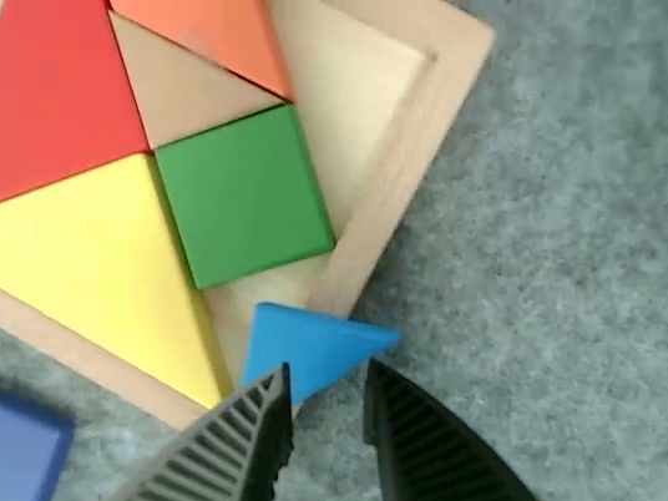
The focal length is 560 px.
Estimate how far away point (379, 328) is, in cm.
12.8
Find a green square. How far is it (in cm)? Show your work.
Location: (243, 192)
Opposite edges: (222, 126), (267, 268)
Apparent size = √((267 - 222)² + (268 - 126)²) = 149 px
Actual size ≈ 3.4 cm
Distance from the camera = focal length · actual size / apparent size = 560 · 3.4 / 149 = 12.8 cm
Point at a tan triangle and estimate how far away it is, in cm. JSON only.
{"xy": [190, 94], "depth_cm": 13.3}
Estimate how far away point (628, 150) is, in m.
0.128
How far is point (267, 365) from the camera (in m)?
0.132
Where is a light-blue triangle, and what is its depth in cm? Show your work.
Location: (309, 343)
Opposite edges: (312, 395), (328, 314)
Apparent size = √((328 - 312)² + (395 - 314)²) = 83 px
Actual size ≈ 1.9 cm
Distance from the camera = focal length · actual size / apparent size = 560 · 1.9 / 83 = 12.8 cm
